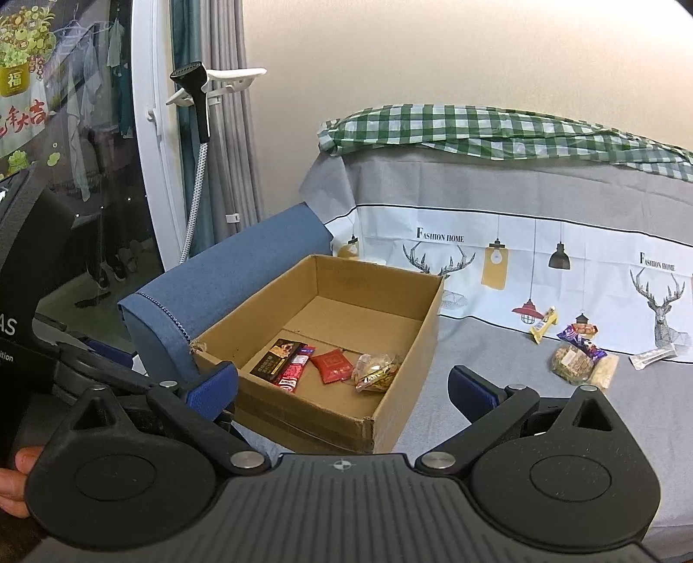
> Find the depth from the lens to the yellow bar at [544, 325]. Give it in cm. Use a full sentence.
The distance from the camera to the yellow bar at [544, 325] is 56.7 centimeters.
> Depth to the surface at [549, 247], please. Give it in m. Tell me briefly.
The surface at [549, 247] sits 0.667 meters from the camera.
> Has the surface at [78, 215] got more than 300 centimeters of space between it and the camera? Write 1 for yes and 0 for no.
0
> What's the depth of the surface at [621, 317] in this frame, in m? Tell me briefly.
The surface at [621, 317] sits 0.531 meters from the camera.
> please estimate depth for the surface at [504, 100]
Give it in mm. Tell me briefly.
The surface at [504, 100] is at a depth of 744 millimeters.
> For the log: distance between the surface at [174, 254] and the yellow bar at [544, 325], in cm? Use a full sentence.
As the crow flies, the surface at [174, 254] to the yellow bar at [544, 325] is 131.0 centimeters.
